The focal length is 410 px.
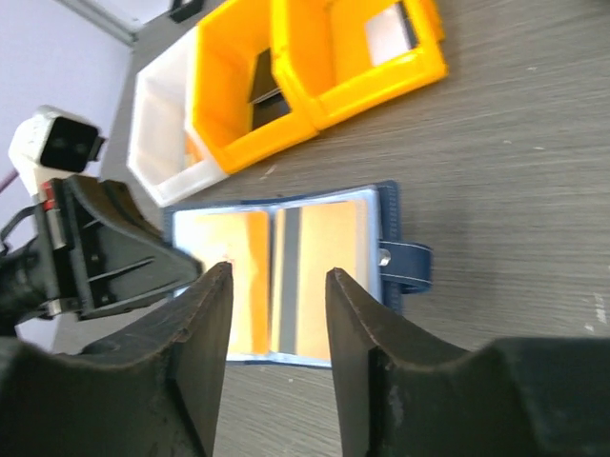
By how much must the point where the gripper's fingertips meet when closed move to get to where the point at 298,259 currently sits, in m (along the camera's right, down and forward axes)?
(0.006, 0.001, 0.092)

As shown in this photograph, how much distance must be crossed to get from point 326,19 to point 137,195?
36.6 centimetres

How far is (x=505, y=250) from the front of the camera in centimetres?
28.5

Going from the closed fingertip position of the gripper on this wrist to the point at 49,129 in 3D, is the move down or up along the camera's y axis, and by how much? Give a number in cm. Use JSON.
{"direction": "up", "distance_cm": 8.7}

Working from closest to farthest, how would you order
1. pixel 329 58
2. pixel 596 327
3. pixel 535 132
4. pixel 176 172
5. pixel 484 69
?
pixel 596 327 → pixel 535 132 → pixel 484 69 → pixel 329 58 → pixel 176 172

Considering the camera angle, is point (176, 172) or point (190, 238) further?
point (176, 172)

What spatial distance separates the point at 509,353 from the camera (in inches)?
1.38

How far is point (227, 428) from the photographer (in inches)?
15.24

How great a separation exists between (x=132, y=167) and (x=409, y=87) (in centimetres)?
32.9

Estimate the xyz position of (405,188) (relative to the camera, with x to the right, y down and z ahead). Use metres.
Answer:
(0.082, -0.033, 0.343)

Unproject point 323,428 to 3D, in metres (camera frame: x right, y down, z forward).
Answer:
(0.015, 0.161, 0.329)

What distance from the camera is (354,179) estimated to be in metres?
0.376

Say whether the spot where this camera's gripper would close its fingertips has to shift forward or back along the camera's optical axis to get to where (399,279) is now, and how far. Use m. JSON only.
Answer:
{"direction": "forward", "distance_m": 0.075}

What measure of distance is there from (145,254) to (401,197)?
0.671 ft

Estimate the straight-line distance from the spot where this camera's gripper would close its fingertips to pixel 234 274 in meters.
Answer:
0.105

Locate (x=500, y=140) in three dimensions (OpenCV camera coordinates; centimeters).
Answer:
(14.3, -6.4, 30.6)

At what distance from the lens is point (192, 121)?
0.417 m

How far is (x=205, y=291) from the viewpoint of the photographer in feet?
0.368

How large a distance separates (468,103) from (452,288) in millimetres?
146

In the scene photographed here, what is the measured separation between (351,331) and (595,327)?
0.726 ft

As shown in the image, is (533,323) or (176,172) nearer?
(533,323)

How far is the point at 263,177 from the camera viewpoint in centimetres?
45.0

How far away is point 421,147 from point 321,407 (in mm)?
228

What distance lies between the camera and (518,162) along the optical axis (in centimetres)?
29.5

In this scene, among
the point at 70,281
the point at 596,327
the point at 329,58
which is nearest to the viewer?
the point at 596,327

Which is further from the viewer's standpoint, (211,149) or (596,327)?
(211,149)

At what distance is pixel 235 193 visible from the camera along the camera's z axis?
1.546 feet
